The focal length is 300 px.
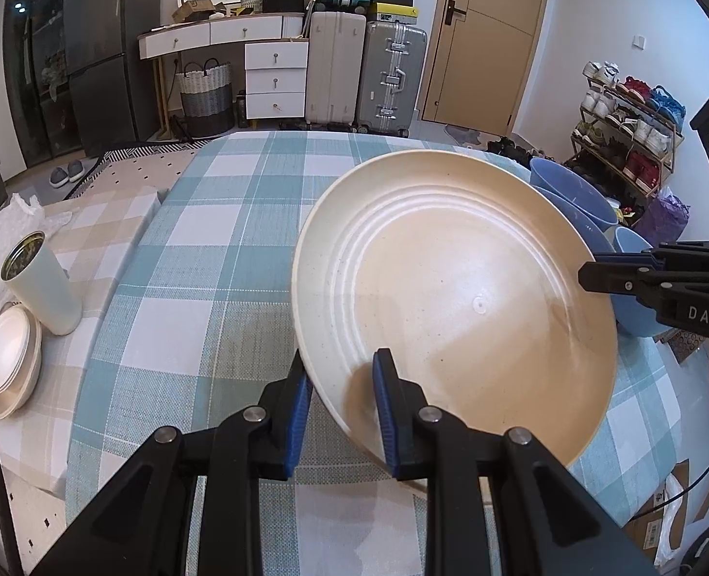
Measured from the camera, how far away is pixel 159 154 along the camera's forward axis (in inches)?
56.75

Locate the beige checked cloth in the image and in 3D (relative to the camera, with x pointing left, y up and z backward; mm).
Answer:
(90, 247), at (501, 73, -398)

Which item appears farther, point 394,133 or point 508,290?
point 394,133

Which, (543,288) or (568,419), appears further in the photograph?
(543,288)

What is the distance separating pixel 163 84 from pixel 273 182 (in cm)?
206.9

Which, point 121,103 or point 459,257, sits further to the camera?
point 121,103

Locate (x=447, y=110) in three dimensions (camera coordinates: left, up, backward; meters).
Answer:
(-0.836, 1.550, -2.202)

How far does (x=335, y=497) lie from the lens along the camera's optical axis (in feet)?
0.565

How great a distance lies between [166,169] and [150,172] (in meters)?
0.104

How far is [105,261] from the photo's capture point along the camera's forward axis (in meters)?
0.383

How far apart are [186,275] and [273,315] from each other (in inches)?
4.43

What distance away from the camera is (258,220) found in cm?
35.3

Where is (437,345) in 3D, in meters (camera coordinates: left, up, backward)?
(-0.046, -0.032, -0.159)

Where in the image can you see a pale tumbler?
(42, 287)

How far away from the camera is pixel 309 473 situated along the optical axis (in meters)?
0.182

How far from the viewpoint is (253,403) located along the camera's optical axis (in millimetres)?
210

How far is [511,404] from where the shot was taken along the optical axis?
14.6 cm

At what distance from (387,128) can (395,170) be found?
6.223ft

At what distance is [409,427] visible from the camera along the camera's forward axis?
0.250 feet
